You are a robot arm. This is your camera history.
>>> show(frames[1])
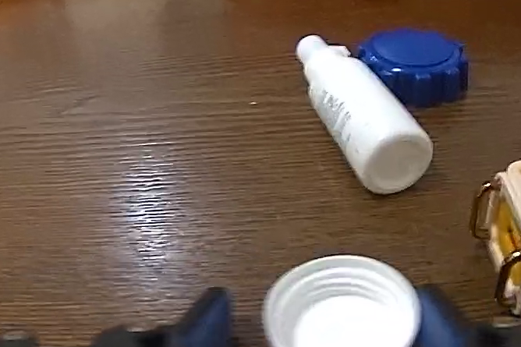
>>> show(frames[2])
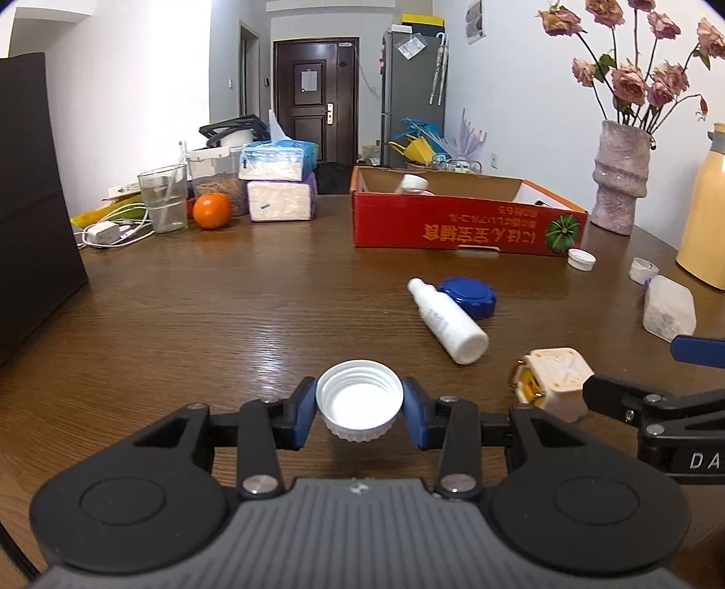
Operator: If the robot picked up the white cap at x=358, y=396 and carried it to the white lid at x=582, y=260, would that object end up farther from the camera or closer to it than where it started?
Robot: farther
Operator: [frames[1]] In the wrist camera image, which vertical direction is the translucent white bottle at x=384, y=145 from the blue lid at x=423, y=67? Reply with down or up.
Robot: down
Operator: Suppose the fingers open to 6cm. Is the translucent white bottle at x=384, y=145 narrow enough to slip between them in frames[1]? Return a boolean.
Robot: true
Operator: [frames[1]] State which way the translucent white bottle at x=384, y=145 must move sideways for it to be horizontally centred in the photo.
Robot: left
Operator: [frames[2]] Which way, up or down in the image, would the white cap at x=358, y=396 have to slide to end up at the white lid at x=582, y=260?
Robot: up
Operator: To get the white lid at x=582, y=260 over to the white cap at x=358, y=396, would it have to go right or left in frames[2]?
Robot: left
